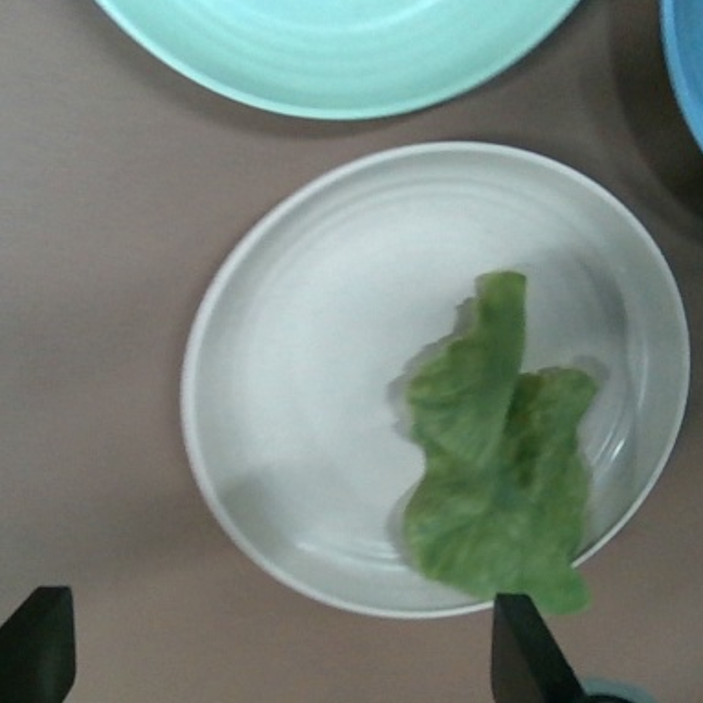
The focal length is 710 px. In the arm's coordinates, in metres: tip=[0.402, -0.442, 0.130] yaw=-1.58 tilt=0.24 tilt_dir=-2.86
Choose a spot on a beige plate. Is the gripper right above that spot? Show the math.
Beige plate: at (289, 388)
Where the gripper would land: (280, 409)
Offset right in the picture ~ 0.004 m
Offset up in the picture ~ 0.009 m
Picture right, in the arm's axes = (cos(yaw), sin(yaw)) = (cos(-1.58), sin(-1.58)) = (-0.009, -1.000)
Picture up, in the arm's axes = (-sin(yaw), cos(yaw)) = (1.000, -0.009)
Move = offset right * picture right + offset up * picture up = 0.004 * (-0.009, -1.000) + 0.009 * (1.000, -0.009) = (0.009, -0.004) m
Goal = tip + move = (0.402, -0.442) + (0.009, -0.004) = (0.411, -0.446) m
Length of the move = sqrt(0.009**2 + (-0.004)**2) = 0.010 m
Lined up (within 0.02 m)? 0.010 < 0.02, so yes
